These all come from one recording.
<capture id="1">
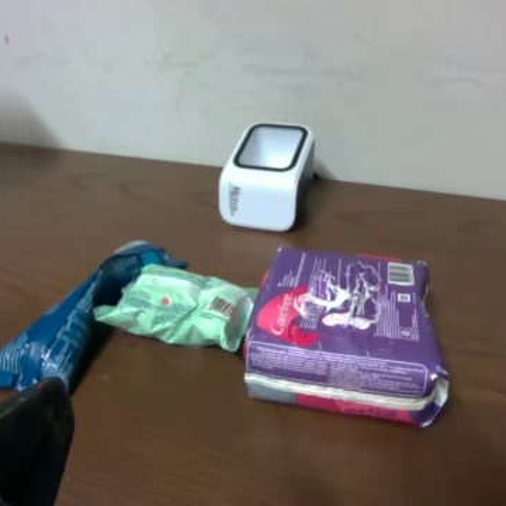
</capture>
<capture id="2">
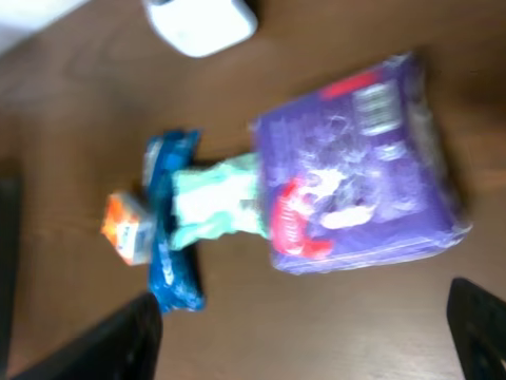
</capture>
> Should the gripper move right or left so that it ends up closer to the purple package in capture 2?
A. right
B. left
A.
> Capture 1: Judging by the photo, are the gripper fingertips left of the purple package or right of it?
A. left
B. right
A.
